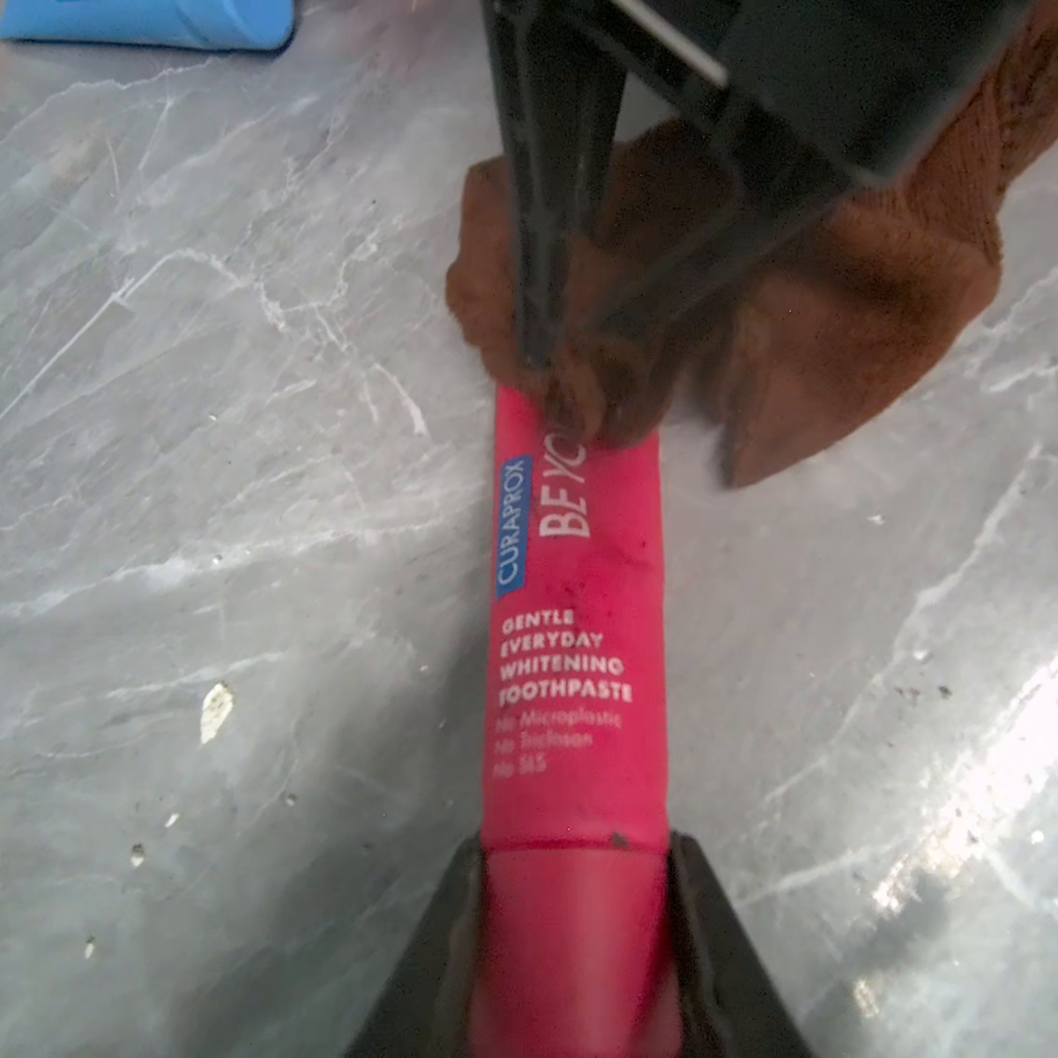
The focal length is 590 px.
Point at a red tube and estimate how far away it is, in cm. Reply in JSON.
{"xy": [577, 964], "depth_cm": 8.1}
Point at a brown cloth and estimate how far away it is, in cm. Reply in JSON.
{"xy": [824, 336], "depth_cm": 13.1}
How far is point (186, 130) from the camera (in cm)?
21.1
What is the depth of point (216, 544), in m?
0.165
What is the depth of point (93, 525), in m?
0.175
